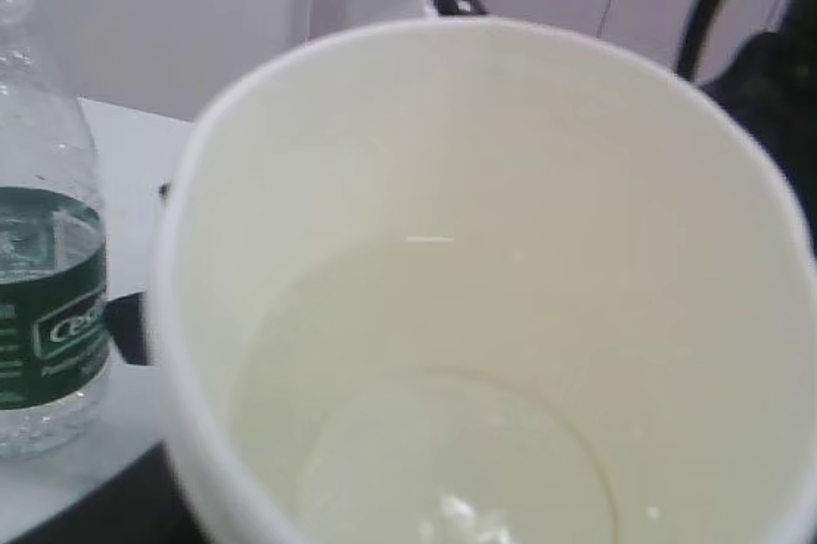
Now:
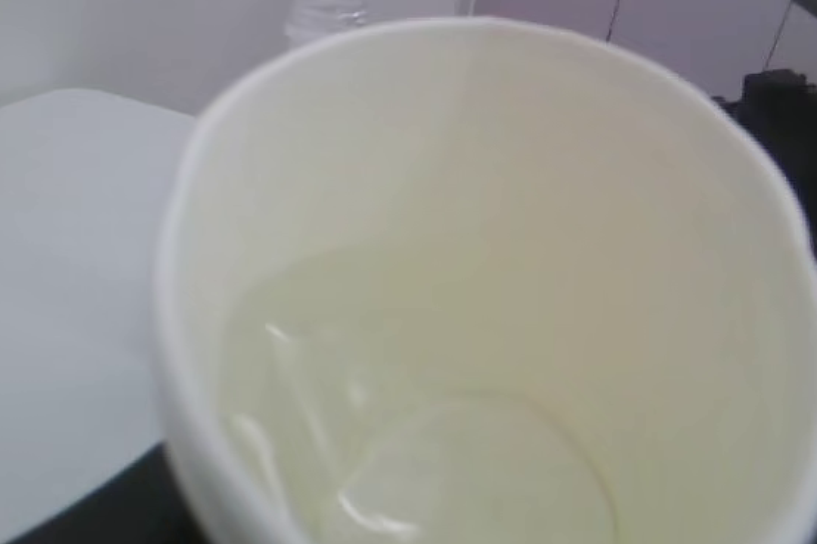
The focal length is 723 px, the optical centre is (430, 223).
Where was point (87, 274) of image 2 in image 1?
out of view
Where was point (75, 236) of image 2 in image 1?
out of view
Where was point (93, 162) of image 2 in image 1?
out of view
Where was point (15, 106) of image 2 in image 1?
out of view
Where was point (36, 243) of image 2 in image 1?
out of view
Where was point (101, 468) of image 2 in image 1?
out of view
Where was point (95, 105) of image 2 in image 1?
out of view
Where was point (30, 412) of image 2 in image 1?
out of view
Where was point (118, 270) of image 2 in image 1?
out of view
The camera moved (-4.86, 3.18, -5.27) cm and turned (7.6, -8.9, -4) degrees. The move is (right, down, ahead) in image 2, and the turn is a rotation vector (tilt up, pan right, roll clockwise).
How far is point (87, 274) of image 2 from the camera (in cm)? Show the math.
In image 1: out of view, so can't triangulate
Depth ≈ 36.6 cm
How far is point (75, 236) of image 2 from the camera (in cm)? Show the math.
In image 1: out of view, so can't triangulate
Depth ≈ 39.4 cm
